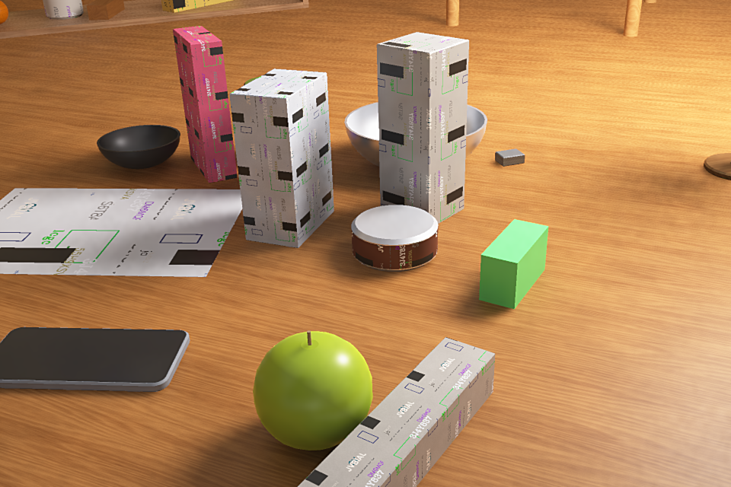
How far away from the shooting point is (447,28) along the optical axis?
1.686 m

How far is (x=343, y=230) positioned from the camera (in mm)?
820

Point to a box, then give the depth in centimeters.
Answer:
(283, 155), 74.3 centimeters

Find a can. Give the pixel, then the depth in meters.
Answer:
(394, 237), 0.725 meters

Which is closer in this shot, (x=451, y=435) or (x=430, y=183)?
(x=451, y=435)

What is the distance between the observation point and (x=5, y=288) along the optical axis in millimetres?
733

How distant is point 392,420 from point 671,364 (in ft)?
0.795

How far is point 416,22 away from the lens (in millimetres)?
1753

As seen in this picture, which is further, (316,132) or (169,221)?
(169,221)

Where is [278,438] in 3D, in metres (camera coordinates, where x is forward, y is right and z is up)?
(0.503, -0.057, -0.127)

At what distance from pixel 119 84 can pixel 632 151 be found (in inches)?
34.29

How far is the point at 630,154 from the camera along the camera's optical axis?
0.991 meters

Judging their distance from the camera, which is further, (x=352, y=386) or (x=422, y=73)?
(x=422, y=73)

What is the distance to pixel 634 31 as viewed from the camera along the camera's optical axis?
1.561 m

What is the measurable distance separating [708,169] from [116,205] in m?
0.702

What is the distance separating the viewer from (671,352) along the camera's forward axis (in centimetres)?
61.0

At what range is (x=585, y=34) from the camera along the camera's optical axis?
5.233ft

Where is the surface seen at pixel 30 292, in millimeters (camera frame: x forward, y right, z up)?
(724, -314, -46)

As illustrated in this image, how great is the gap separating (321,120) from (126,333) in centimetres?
29.7
